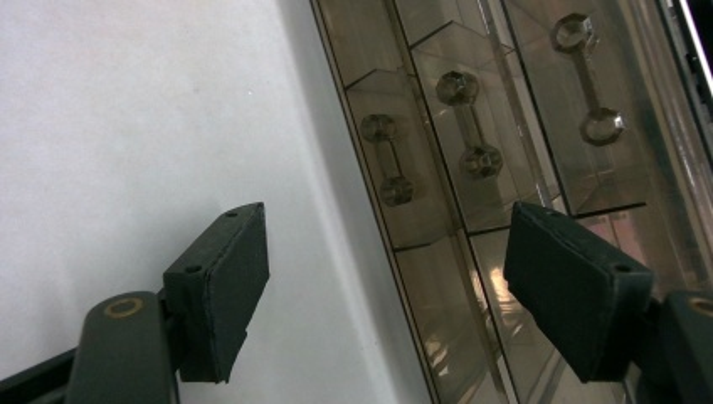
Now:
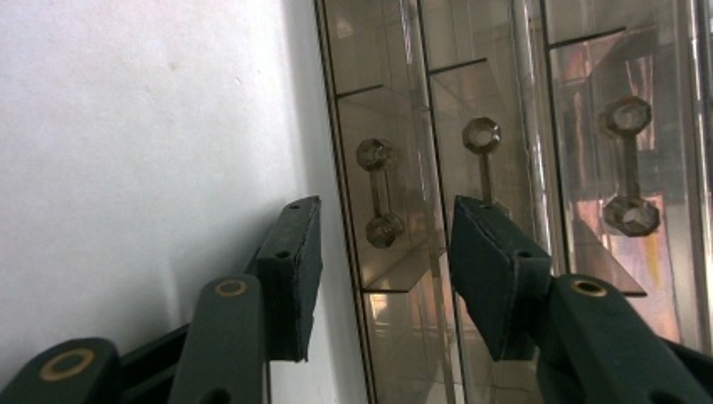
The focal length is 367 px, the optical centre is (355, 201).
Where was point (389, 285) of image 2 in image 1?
[414, 240]
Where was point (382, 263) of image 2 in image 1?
[405, 222]
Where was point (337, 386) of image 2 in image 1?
[377, 330]
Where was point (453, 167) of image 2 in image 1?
[443, 123]
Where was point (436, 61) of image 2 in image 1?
[416, 35]
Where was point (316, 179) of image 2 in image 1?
[334, 158]
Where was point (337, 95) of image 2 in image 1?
[345, 87]
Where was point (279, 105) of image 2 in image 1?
[290, 104]
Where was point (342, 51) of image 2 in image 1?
[342, 50]
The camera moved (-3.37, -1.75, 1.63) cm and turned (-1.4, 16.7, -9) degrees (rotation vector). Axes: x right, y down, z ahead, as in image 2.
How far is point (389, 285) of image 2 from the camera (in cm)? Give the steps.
Same point in image 1: (414, 240)
Lens distortion: small
With the camera's turn undone = (414, 240) rotated by (1.4, -16.7, 9) degrees = (301, 231)
Parallax in x = 301 - 389 = -88 px
Pixels from centre = 301 - 355 = -54 px
Depth = (focal length * move right - pixels from centre * move ahead) / parallax = (367 * (-3.37) - (-54) * 1.63) / (-88) = (-1236.79 - (-88.02)) / (-88) = -1148.77 / (-88) = 13.1 cm
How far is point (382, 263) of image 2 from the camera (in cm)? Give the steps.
Same point in image 1: (405, 222)
Lens distortion: small
With the camera's turn undone = (405, 222) rotated by (1.4, -16.7, 9) degrees = (294, 212)
Parallax in x = 294 - 382 = -88 px
Pixels from centre = 294 - 355 = -61 px
Depth = (focal length * move right - pixels from centre * move ahead) / parallax = (367 * (-3.37) - (-61) * 1.63) / (-88) = (-1236.79 - (-99.43)) / (-88) = -1137.36 / (-88) = 12.9 cm
